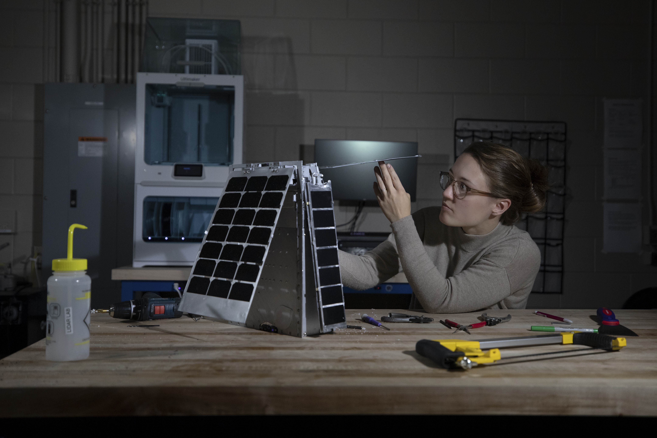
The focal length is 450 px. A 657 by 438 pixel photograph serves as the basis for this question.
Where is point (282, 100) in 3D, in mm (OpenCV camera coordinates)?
(-281, -731, 2793)

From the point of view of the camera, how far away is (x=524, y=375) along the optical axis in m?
0.66

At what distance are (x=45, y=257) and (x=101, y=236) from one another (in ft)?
1.01

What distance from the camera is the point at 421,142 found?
2848 mm

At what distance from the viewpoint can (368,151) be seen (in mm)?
2666

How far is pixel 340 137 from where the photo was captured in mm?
2820

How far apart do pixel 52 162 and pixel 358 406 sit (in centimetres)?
245

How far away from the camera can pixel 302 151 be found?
2816 mm

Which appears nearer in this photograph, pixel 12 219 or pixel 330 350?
pixel 330 350

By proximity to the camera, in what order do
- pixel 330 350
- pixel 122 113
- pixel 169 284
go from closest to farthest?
pixel 330 350 < pixel 169 284 < pixel 122 113

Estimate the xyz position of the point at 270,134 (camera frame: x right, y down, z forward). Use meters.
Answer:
(-0.36, -0.52, 2.79)

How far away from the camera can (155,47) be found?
2.61 metres

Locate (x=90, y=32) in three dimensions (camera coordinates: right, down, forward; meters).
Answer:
(-1.42, -1.12, 2.71)

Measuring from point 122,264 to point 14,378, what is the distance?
2005 millimetres

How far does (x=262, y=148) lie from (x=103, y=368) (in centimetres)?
223

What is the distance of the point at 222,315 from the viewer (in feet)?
2.81

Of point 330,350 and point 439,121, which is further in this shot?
point 439,121

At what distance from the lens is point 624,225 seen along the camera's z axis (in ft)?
9.44

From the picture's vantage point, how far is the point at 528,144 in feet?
9.33

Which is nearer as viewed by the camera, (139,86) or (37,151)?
(139,86)

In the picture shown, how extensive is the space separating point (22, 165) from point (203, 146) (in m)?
1.21

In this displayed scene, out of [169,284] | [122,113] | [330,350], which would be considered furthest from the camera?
[122,113]

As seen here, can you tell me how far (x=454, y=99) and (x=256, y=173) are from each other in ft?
7.16
